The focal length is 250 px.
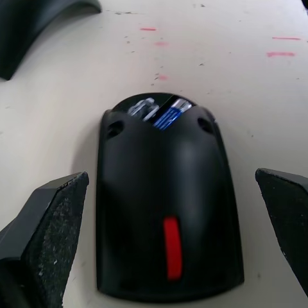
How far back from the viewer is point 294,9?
0.698ft

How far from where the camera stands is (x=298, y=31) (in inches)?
7.74

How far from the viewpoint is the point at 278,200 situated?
3.37 inches

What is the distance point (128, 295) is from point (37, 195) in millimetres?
48

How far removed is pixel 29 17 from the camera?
157mm

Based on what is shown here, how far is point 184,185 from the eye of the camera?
100 millimetres

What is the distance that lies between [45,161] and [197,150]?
77mm

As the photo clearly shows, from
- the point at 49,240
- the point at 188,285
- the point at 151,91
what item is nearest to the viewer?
the point at 49,240

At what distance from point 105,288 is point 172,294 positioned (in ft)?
0.08

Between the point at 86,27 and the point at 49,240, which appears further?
the point at 86,27

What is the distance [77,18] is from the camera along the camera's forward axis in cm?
19.3

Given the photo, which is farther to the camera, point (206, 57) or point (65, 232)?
point (206, 57)

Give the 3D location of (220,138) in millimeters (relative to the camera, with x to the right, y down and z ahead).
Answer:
(34, -8, 130)

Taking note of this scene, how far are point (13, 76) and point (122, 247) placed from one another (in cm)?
13.5

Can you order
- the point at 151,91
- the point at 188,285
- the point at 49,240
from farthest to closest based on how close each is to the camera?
the point at 151,91, the point at 188,285, the point at 49,240

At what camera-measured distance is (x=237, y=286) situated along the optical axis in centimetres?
9.7

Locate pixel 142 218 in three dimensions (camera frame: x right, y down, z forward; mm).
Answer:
(-4, 24, 93)

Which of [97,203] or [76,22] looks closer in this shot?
[97,203]

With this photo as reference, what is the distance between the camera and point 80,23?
190 mm

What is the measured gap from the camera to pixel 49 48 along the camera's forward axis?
6.88 inches

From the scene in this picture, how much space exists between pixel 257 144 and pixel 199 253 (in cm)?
7.5

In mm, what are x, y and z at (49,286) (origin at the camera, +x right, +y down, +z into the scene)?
(-26, 33, 62)
